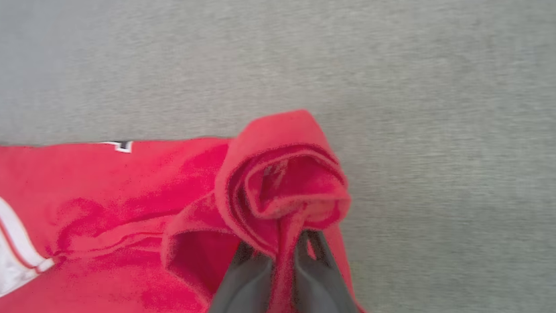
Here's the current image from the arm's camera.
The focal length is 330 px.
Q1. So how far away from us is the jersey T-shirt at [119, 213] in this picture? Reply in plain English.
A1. Looking through the camera, the jersey T-shirt at [119, 213] is about 0.214m away.

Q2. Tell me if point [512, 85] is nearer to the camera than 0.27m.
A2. Yep

